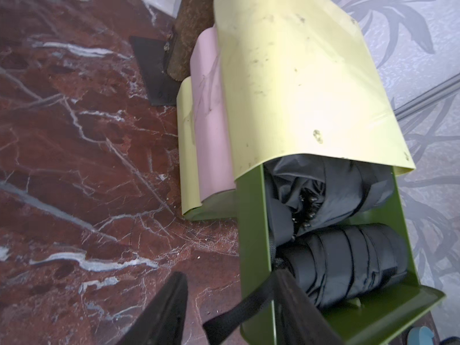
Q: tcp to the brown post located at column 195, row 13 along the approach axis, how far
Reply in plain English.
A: In the pointing direction, the distance still to close between the jaws and the brown post located at column 195, row 13 is 27.0cm.
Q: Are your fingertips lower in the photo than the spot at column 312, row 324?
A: No.
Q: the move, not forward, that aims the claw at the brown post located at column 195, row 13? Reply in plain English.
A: For the TCP to aim directly at the brown post located at column 195, row 13, the required in-plane correction is 4.8cm left and 15.0cm up.
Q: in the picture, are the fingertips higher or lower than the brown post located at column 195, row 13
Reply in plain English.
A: In the picture, the fingertips appear lower than the brown post located at column 195, row 13.
